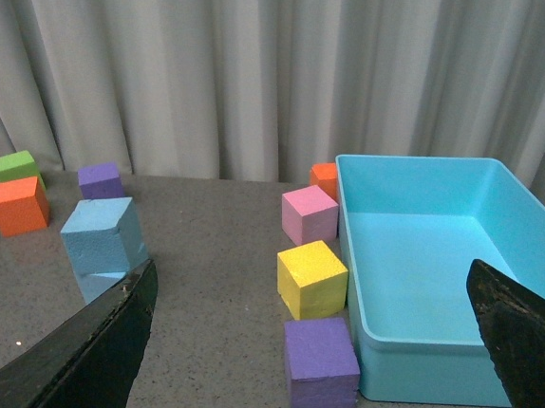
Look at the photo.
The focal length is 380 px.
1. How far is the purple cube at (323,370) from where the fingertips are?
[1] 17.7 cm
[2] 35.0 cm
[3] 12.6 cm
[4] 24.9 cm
4
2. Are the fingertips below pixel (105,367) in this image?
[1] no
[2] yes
1
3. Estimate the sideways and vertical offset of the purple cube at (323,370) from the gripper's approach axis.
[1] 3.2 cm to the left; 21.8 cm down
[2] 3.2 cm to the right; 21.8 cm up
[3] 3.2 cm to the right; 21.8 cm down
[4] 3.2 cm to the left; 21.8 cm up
3
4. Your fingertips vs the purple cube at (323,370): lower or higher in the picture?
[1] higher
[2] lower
1
